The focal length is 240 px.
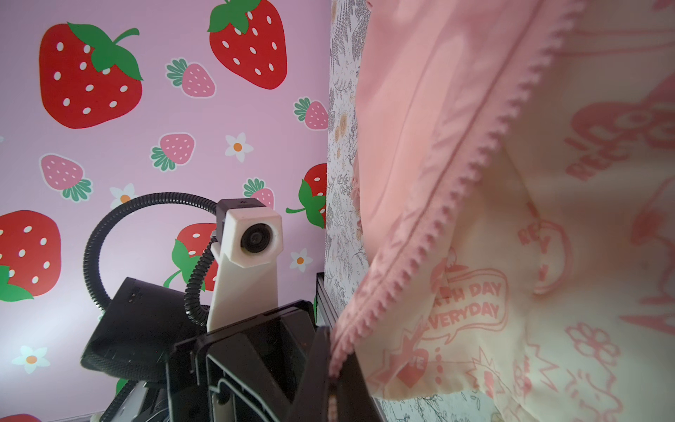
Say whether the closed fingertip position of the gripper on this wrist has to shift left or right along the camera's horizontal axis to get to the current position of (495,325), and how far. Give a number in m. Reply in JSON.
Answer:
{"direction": "right", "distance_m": 0.089}

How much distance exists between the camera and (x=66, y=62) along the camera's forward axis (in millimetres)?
459

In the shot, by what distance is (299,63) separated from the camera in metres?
0.573

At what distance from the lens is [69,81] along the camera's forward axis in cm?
46.5

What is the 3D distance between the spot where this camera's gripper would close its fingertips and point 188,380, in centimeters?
9.3

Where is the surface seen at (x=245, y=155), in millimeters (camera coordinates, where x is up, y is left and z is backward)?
(114, 213, -573)

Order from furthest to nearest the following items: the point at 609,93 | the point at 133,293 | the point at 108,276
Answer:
the point at 108,276, the point at 133,293, the point at 609,93

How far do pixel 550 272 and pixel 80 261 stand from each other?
2.536 feet

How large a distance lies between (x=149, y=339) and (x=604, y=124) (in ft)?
0.862

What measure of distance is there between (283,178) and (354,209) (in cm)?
27.6

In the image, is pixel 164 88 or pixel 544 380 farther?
pixel 164 88

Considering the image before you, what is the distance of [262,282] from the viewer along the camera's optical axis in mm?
152

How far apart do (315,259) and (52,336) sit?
60.3 centimetres

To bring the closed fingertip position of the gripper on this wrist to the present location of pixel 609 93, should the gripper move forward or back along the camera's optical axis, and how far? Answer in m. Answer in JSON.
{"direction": "back", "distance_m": 0.020}

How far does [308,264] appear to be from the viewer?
0.660 m

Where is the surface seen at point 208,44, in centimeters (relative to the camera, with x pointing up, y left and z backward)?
(33.1, 27.3, -51.7)

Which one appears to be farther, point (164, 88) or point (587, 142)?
point (164, 88)

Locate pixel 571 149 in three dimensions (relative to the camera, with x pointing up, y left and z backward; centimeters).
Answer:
(2.0, -8.8, -8.7)

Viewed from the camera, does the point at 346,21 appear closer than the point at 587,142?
No

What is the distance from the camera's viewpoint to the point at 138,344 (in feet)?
0.540

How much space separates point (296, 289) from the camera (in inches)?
26.07

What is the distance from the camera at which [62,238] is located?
19.74 inches

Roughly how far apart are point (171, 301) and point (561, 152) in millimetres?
245

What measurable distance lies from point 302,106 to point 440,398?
22.58 inches

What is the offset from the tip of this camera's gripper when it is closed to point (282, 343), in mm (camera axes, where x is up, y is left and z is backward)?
(-28, 30, -49)

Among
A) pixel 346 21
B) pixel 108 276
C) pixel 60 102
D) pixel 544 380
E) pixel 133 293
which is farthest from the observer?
pixel 108 276

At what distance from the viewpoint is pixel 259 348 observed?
0.452 ft
